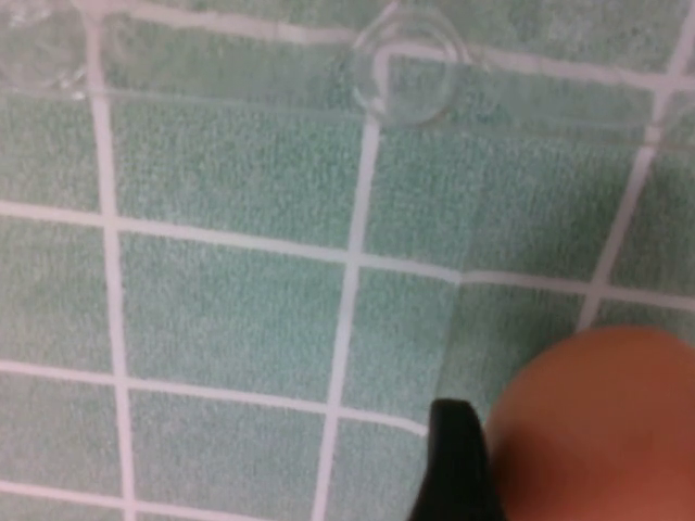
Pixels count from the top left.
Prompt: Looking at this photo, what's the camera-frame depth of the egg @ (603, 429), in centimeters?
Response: Roughly 10.5 centimeters.

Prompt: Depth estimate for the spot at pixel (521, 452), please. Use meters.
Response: Somewhere near 0.111 meters.

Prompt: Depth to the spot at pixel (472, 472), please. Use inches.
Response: I'd estimate 3.6 inches.

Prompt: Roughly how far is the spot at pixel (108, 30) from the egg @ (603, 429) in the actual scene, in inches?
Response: It comes to 4.1 inches.

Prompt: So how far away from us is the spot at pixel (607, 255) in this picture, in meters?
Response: Approximately 0.126 meters.

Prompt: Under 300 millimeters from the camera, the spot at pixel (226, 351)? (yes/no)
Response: Yes

